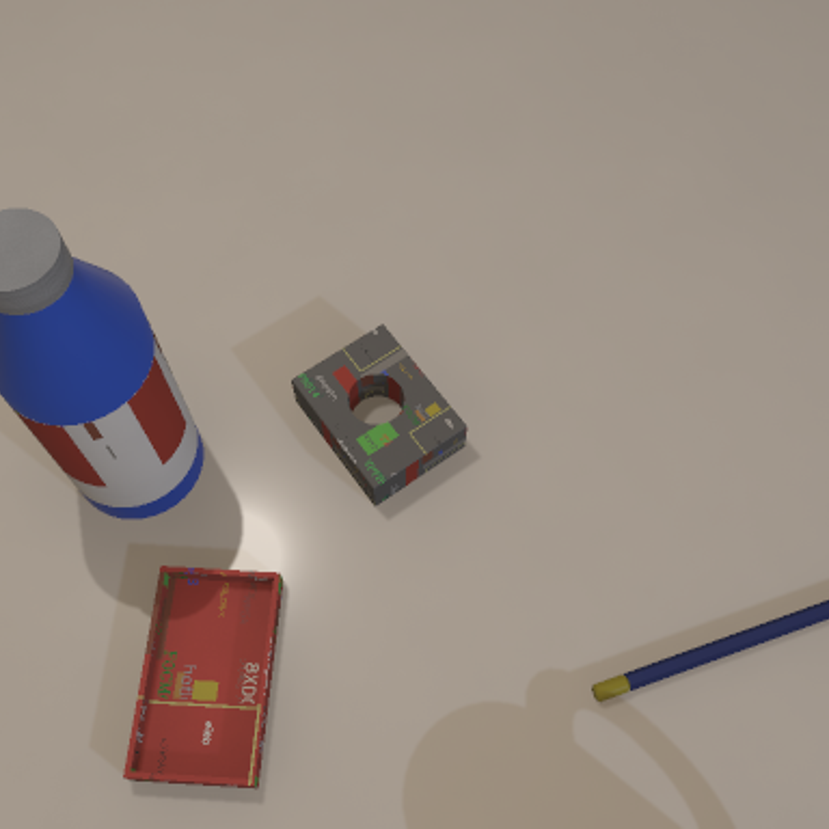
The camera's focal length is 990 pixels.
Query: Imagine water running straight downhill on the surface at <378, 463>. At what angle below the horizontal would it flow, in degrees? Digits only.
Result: 0
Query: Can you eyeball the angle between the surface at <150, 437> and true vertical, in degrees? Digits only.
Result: 0
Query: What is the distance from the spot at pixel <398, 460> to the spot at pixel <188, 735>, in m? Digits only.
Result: 0.136
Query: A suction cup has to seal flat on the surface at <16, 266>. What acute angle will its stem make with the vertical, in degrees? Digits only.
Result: 0
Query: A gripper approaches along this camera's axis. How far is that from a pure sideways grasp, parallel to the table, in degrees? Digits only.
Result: 64
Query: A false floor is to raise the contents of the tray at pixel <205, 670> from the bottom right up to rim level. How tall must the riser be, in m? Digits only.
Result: 0.009
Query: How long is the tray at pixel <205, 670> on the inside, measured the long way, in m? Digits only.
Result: 0.077
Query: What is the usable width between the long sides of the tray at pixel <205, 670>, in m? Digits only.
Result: 0.044
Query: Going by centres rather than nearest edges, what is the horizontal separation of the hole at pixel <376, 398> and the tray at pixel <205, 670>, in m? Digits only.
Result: 0.131
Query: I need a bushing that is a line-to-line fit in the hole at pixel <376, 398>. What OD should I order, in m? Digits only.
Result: 0.024
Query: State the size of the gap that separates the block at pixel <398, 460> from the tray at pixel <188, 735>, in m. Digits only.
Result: 0.050
